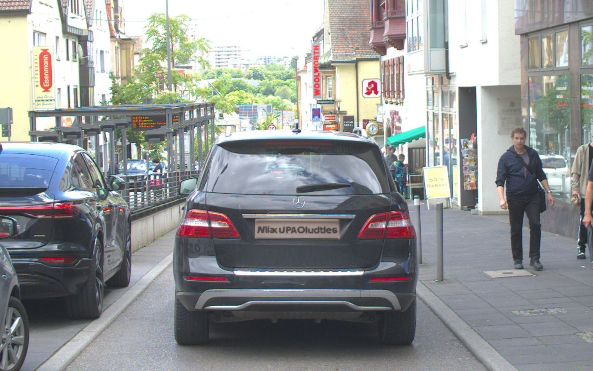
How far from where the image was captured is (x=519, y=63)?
2630cm

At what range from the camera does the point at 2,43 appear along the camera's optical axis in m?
61.0

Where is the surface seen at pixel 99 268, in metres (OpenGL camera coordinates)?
(-1.75, -0.73, -11.26)

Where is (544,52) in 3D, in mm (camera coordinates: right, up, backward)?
(4430, 2368, -22765)

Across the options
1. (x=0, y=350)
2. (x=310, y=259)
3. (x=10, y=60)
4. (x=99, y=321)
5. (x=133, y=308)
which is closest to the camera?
(x=0, y=350)

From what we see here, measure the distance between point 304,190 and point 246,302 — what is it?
92 cm

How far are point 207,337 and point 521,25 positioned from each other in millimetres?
17779

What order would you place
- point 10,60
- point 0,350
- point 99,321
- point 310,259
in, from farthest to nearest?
point 10,60, point 99,321, point 310,259, point 0,350

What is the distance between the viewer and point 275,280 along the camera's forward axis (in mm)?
9136

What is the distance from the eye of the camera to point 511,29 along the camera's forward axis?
26.2 m

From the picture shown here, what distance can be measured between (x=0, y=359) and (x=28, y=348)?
0.60m

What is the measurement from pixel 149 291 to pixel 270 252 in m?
5.08

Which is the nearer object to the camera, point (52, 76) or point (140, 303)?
point (140, 303)

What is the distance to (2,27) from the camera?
6093 centimetres

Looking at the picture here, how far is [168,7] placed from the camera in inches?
1819

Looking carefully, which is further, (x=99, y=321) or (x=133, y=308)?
(x=133, y=308)

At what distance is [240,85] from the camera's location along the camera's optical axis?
48.6 metres

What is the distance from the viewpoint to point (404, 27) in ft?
147

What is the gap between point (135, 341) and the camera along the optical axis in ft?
34.1

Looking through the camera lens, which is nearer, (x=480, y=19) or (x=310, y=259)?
(x=310, y=259)

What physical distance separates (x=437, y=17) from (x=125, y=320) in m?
23.0

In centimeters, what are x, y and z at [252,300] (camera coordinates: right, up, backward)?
(-32, -83, -919)

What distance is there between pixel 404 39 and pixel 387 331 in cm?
3502
